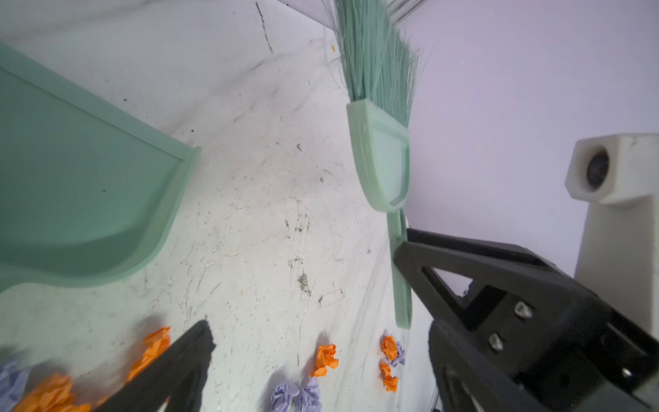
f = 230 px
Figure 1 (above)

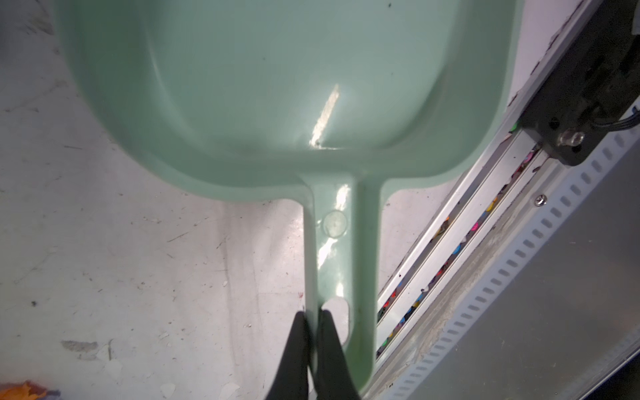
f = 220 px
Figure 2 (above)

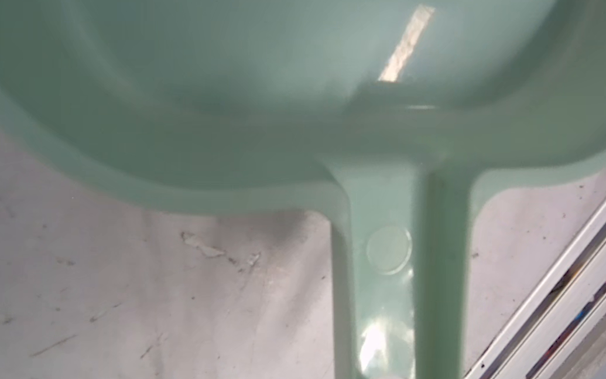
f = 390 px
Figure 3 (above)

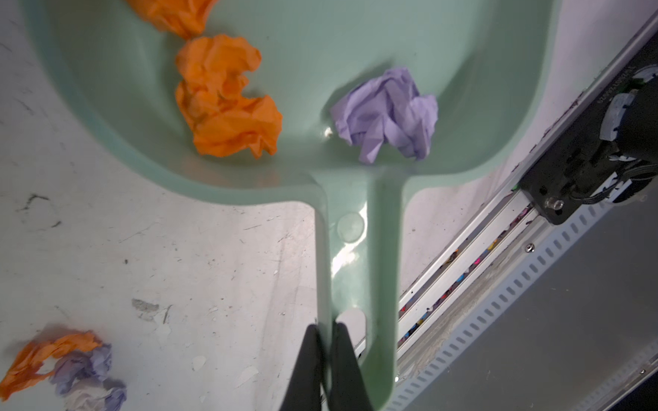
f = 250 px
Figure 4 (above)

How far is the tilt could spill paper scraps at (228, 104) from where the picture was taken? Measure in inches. 3.7
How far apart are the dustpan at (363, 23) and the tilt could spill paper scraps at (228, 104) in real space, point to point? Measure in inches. 2.6
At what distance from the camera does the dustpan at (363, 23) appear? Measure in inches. 4.2
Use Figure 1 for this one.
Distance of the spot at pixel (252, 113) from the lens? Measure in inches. 11.0
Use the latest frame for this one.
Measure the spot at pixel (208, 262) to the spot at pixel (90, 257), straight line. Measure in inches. 2.9
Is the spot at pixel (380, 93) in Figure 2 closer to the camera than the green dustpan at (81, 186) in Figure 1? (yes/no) Yes.
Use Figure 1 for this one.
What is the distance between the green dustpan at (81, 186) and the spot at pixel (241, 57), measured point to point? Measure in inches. 8.3
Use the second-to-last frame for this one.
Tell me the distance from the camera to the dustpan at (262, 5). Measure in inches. 3.4
